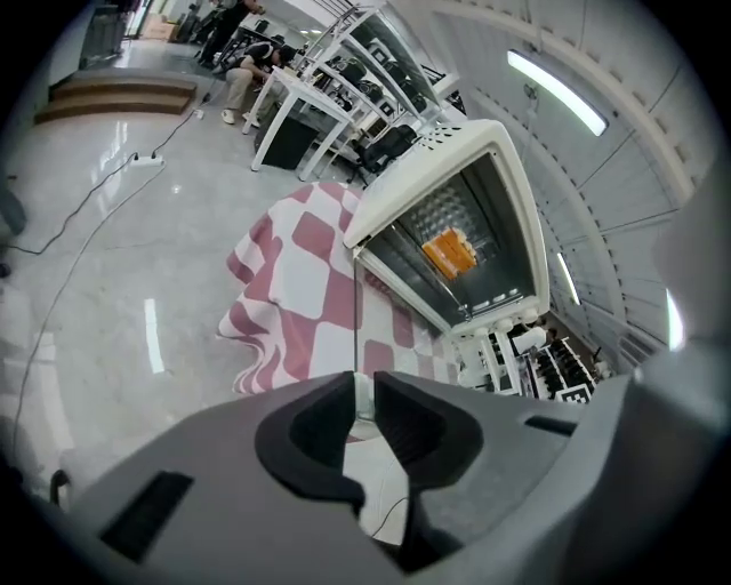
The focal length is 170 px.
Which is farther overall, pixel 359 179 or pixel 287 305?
pixel 359 179

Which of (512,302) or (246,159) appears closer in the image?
(512,302)

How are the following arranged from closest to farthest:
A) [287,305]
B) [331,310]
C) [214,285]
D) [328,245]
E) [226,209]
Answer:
[287,305]
[331,310]
[328,245]
[214,285]
[226,209]

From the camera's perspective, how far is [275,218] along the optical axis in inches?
9.05

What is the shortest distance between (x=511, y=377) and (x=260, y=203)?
8.288 feet

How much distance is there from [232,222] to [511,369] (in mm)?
2414

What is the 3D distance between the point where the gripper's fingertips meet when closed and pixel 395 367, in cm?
16.1

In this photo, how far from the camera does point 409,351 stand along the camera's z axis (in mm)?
293

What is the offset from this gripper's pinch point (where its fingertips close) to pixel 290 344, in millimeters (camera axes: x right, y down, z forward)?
(-87, 6, 65)

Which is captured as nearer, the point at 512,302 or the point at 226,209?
the point at 512,302

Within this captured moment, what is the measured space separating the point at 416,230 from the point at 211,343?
0.815 meters

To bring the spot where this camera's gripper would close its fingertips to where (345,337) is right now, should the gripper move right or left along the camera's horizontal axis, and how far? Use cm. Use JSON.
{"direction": "left", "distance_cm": 3.0}

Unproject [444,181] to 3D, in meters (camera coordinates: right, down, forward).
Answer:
(0.094, -0.125, 0.166)

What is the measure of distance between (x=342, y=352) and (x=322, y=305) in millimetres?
61

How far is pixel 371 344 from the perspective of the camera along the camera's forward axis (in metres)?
0.236

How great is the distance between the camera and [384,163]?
6.990 ft

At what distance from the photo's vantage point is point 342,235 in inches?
11.61

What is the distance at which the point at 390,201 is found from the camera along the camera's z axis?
7.79 inches

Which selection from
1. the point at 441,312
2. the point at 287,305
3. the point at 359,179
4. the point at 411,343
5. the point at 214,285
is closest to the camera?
the point at 287,305

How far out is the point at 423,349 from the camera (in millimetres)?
328

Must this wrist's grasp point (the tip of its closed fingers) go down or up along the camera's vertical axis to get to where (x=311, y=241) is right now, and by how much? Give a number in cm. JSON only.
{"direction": "up", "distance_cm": 12.4}

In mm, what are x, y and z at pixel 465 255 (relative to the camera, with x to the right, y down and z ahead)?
(187, -64, 283)

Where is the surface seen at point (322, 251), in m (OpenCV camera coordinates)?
(-0.059, -0.057, 0.245)

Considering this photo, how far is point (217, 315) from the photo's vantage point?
615 mm

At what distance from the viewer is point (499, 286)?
0.317 meters

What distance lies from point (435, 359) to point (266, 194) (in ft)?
4.829

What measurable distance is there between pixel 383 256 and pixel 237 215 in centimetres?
108.9
